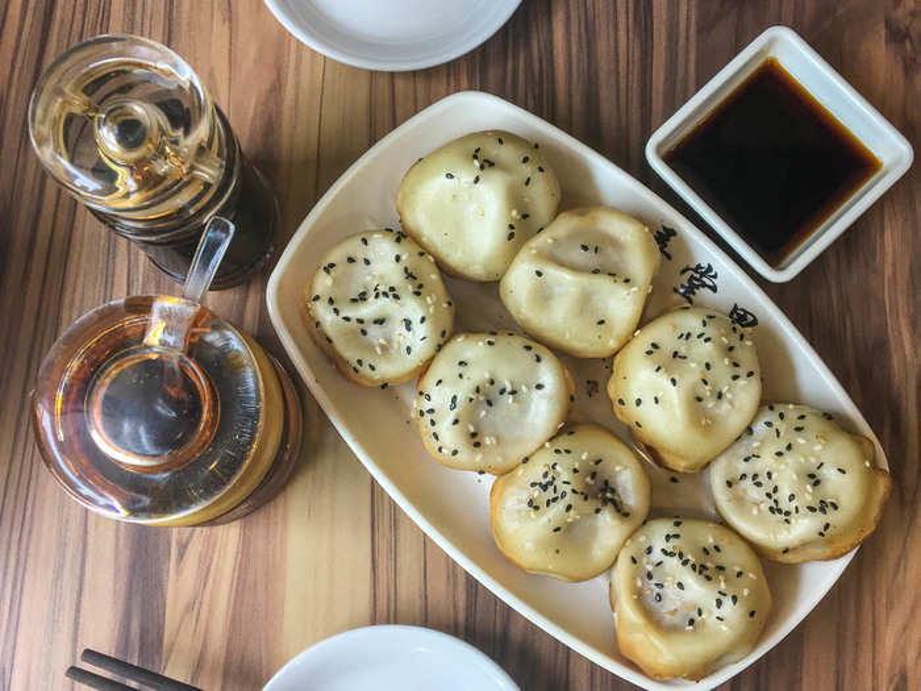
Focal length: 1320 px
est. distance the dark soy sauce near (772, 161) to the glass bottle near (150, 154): 23 centimeters
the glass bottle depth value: 44 centimeters
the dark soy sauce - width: 6 centimeters
